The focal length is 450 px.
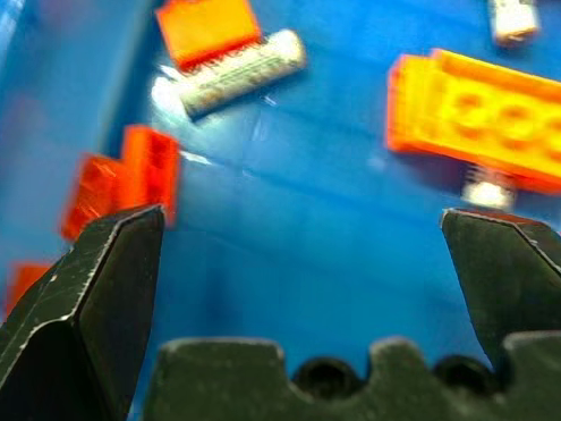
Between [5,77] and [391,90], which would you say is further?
[391,90]

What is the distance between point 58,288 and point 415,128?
0.360 feet

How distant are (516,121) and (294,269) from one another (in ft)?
0.270

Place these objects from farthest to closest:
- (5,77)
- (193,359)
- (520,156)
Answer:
(520,156), (5,77), (193,359)

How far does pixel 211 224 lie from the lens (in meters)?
0.148

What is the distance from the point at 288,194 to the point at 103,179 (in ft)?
0.193

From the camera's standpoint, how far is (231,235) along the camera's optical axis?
0.148m

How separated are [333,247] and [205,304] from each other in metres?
0.046

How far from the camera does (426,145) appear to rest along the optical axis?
0.138m

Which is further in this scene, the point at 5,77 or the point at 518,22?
the point at 518,22

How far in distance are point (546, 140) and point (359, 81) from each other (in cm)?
6.2

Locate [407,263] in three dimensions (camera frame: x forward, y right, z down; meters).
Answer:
(0.149, 0.042, 0.018)

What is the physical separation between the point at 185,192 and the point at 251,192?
0.072 ft

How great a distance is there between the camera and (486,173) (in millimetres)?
146

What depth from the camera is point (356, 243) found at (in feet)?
0.491

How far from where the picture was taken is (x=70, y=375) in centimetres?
6.1

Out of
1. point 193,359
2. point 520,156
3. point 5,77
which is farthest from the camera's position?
point 520,156

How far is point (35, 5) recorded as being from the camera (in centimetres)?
10.3

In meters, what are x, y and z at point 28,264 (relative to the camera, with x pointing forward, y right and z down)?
(0.119, -0.068, 0.015)

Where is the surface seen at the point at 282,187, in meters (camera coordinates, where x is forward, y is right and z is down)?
(0.151, 0.001, -0.008)

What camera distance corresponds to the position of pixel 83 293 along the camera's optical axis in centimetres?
6.2

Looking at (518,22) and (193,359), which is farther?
(518,22)

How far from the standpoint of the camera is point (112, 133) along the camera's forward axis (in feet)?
0.482
